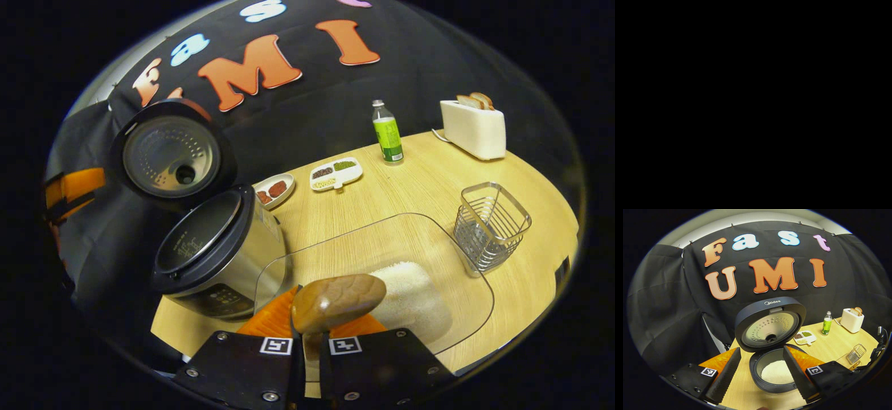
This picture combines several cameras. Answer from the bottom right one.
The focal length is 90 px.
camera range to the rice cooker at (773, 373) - 28 cm
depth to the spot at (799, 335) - 60 cm
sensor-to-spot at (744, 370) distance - 38 cm
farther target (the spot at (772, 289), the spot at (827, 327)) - the spot at (772, 289)
